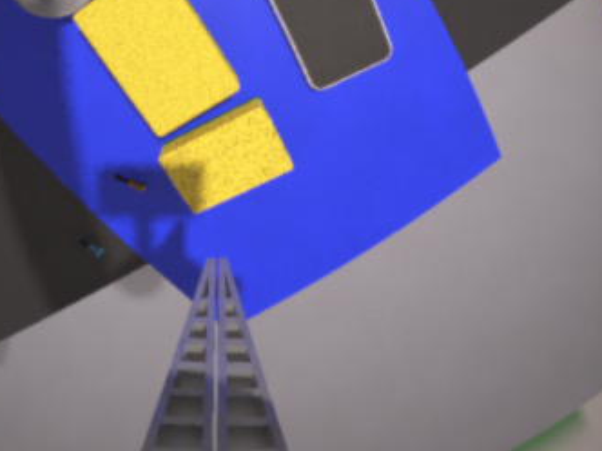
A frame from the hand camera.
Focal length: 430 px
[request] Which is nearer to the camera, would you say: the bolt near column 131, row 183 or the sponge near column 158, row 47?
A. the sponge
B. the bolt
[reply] A.
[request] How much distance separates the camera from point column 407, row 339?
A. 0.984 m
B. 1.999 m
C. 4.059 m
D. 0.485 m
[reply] B.
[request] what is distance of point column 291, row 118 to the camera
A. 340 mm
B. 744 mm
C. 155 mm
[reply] A.
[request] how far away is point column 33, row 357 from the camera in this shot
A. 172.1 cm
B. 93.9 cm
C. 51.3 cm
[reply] A.
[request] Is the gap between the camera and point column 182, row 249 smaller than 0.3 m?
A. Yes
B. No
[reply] B.
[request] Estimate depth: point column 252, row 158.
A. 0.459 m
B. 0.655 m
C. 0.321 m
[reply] C.
